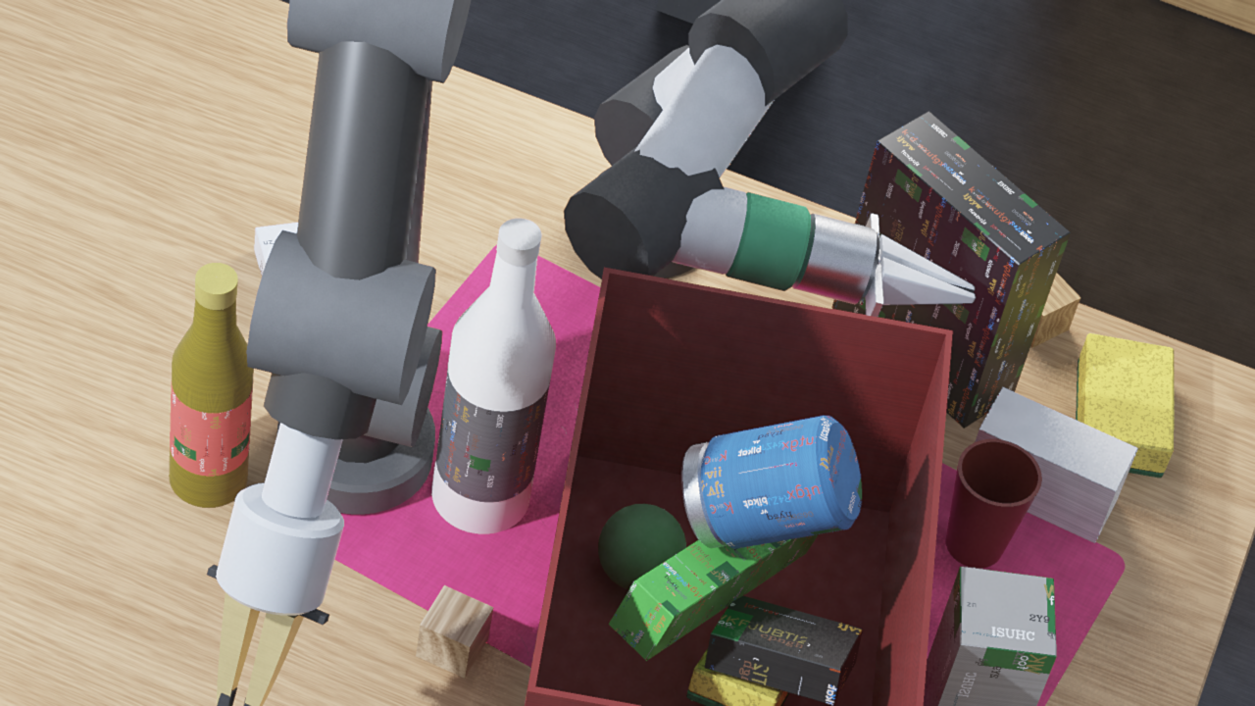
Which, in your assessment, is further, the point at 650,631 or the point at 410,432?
the point at 410,432

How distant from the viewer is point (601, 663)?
2.32 m

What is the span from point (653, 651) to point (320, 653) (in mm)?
274

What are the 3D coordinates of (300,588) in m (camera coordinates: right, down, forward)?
(-0.214, 0.154, 2.039)

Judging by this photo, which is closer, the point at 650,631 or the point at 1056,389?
the point at 650,631

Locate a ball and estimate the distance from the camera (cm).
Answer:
(638, 542), 232.1 cm

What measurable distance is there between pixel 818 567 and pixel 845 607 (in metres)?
0.04

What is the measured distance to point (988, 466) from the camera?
241.0 cm

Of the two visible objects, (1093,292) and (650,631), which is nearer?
(650,631)

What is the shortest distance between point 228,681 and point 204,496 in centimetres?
29.3

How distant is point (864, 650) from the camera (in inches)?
92.90

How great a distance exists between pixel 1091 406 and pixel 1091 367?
4.2 centimetres

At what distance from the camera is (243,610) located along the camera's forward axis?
6.800 feet

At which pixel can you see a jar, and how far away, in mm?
(772,483), 2149 mm

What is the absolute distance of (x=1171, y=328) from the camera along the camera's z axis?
3.76 meters

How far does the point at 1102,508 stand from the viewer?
7.963 ft

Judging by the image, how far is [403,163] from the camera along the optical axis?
1.97 meters

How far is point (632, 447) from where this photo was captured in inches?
95.62

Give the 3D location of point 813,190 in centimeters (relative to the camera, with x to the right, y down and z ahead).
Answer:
(22.8, -19.9, 382.9)
